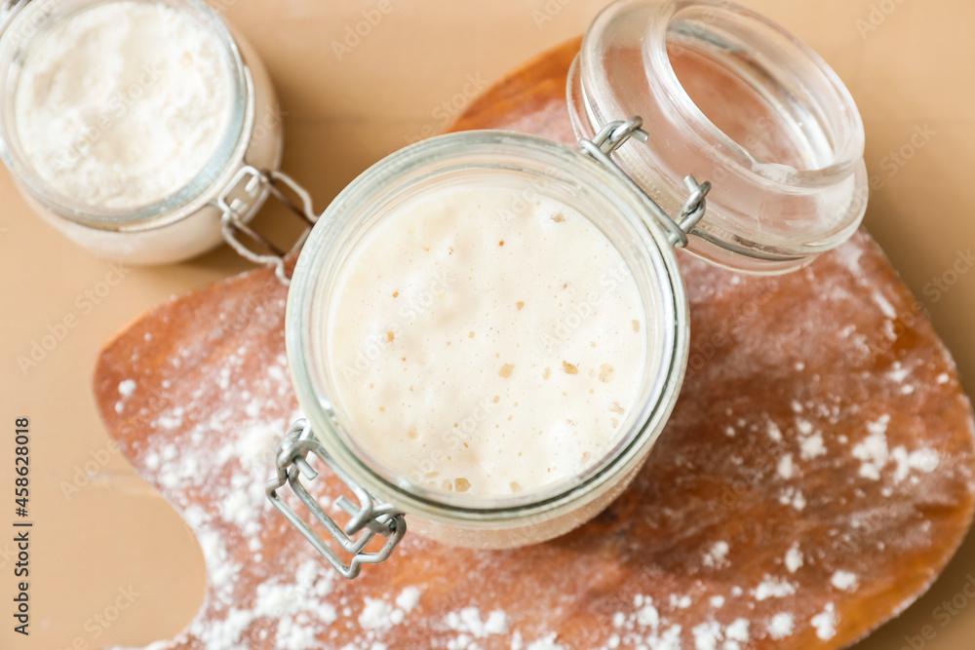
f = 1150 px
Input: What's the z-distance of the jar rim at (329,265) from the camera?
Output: Looks like 29.0 cm.
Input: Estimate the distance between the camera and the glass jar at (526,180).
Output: Somewhere near 30.4 cm.
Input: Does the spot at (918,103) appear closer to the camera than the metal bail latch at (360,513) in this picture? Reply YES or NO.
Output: NO.
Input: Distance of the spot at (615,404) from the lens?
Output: Around 29.1 cm.
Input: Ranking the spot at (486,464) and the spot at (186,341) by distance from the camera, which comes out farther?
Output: Farther: the spot at (186,341)
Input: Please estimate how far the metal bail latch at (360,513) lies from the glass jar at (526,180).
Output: They're about 9.6 cm apart.
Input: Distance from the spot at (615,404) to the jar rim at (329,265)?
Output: Somewhere around 8.0 cm.
